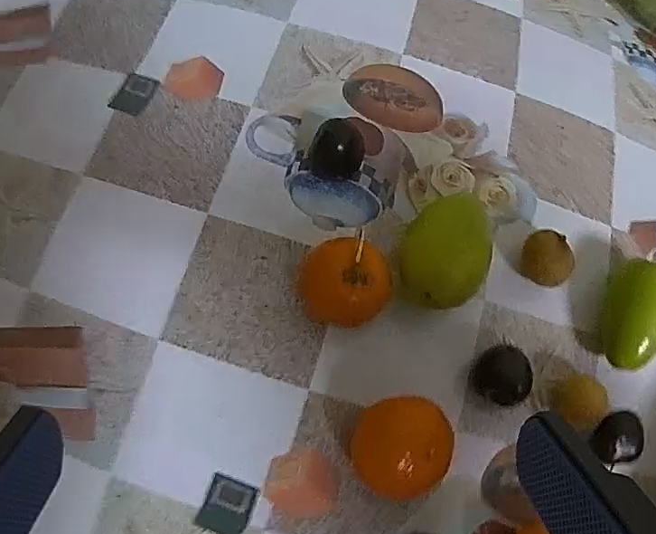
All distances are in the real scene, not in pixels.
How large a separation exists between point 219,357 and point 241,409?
0.024 meters

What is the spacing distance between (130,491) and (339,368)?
100 millimetres

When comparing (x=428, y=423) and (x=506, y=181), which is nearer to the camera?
(x=428, y=423)

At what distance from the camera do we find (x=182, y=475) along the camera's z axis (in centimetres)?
20.6

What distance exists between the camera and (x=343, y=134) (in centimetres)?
23.7

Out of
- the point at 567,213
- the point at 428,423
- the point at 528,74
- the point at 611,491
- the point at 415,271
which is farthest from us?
the point at 528,74

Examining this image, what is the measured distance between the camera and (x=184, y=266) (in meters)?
0.235

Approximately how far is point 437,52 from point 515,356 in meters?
0.169

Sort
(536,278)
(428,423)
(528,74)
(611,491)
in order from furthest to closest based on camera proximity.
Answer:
(528,74) > (536,278) > (428,423) > (611,491)

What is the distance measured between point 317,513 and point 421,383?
7.0 cm

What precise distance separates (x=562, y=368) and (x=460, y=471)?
68 mm

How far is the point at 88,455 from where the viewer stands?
0.203 m

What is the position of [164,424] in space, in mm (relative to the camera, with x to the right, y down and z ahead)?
(-66, 65, 212)

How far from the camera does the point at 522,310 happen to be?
24.7cm

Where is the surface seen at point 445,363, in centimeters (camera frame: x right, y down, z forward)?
(5.1, 4.2, 23.5)

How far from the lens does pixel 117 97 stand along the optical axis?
0.846 ft

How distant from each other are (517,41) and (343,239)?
0.594 feet

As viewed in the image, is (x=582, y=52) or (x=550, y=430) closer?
(x=550, y=430)

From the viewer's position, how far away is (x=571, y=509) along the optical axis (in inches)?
3.49

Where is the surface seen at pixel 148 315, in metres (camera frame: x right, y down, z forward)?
(-0.076, 0.021, 0.226)

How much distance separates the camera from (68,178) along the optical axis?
0.792 feet

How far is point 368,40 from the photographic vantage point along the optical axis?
11.24 inches

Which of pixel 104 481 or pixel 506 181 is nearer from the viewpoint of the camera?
pixel 104 481
